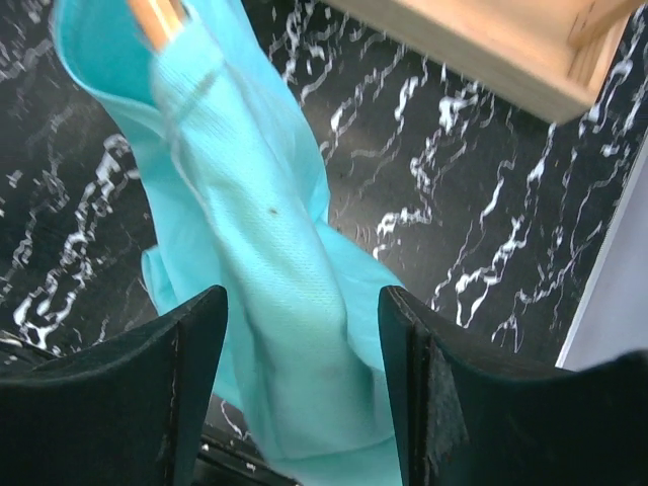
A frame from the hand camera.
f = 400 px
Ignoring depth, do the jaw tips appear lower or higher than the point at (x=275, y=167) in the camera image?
lower
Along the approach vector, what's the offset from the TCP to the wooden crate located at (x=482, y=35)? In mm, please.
341mm
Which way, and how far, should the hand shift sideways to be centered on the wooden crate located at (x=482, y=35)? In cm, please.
17.6cm to the right
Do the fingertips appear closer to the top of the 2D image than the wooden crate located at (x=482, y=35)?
no
